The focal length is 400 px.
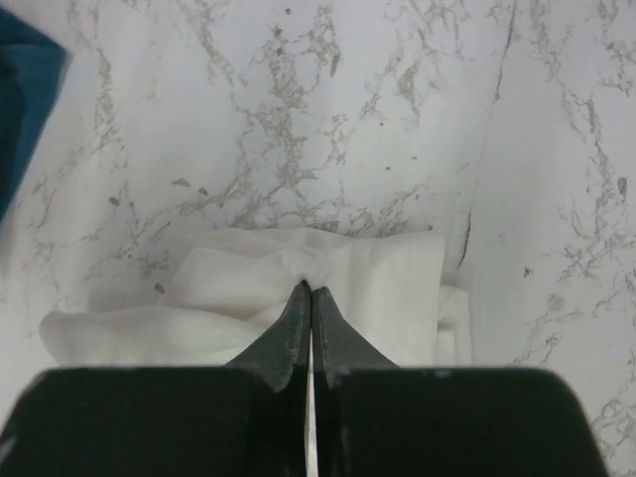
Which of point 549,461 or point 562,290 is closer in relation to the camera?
point 549,461

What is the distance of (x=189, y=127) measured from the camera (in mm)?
336

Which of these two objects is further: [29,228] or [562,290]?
[29,228]

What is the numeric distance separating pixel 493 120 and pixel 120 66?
0.32 meters

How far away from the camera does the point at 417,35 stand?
0.33 meters

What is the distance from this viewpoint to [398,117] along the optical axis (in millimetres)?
324

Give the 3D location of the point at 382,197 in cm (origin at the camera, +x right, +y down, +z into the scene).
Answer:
(5.3, -3.4, 32.2)

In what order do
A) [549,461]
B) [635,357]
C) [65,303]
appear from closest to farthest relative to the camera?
1. [549,461]
2. [635,357]
3. [65,303]

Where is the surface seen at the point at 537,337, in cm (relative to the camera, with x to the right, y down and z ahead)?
(17.4, 7.8, 31.0)

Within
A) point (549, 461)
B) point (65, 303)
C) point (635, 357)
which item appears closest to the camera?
point (549, 461)

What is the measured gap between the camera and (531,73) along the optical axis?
1.043ft

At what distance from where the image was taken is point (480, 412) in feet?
0.10

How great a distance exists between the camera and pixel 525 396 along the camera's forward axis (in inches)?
1.26

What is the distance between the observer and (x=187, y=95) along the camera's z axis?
337mm

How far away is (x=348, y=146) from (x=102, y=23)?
245mm

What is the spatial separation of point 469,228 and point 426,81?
0.13 metres

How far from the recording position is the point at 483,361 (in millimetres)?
312

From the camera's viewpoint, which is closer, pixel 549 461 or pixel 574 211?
pixel 549 461

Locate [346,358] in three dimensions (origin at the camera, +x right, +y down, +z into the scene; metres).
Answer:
(0.006, 0.025, 0.082)

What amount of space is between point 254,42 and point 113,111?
0.449 feet

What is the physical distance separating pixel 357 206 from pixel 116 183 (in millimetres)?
209

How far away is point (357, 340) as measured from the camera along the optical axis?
0.09 m
